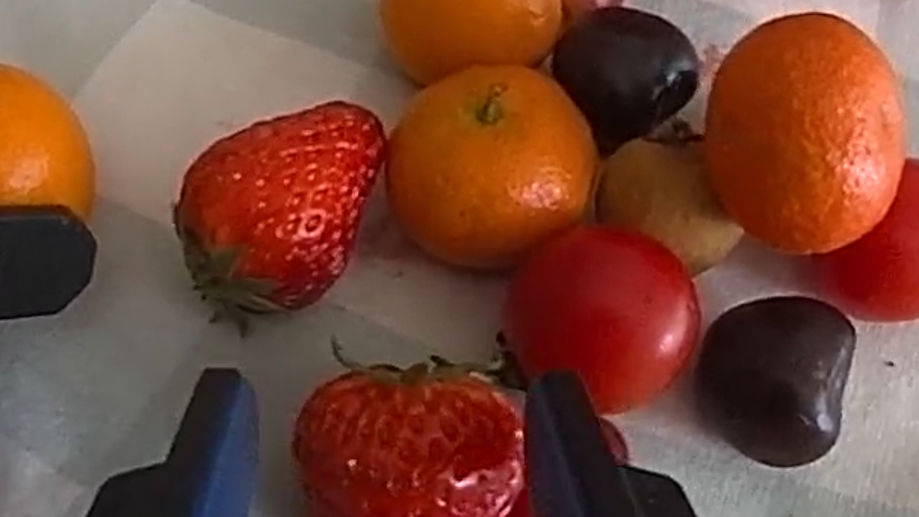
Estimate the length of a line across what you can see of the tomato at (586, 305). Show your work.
Actual size ≈ 3.2 cm
Opposite edges: (518, 271), (691, 359)
Apparent size = √((691 - 518)² + (359 - 271)²) = 194 px
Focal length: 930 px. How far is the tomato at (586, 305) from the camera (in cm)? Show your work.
Depth = focal length × actual size / apparent size = 930 × 3.2 / 194 = 15.3 cm
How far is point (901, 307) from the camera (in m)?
0.150
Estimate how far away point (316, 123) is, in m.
0.158
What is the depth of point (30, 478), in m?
0.144
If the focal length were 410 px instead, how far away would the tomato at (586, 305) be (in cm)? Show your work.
Depth = focal length × actual size / apparent size = 410 × 3.2 / 194 = 6.8 cm
